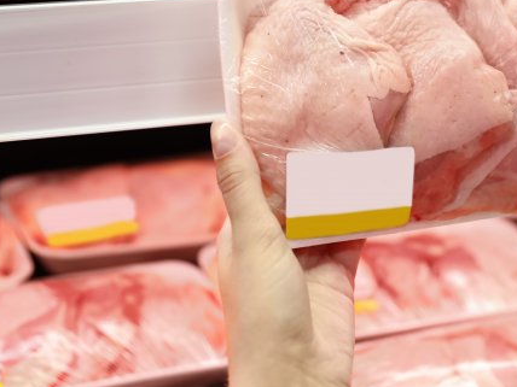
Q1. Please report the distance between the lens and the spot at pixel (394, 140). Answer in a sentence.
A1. The z-distance from the camera to the spot at pixel (394, 140) is 87.6 centimeters.

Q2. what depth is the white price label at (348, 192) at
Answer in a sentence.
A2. Looking through the camera, the white price label at (348, 192) is about 85.9 centimeters away.

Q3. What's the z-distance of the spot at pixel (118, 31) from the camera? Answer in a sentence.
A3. The depth at the spot at pixel (118, 31) is 89.0 centimeters.

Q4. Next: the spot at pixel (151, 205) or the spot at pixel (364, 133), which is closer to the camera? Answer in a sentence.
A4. Looking at the spot at pixel (151, 205) and the spot at pixel (364, 133), what sits nearer the lens is the spot at pixel (364, 133).

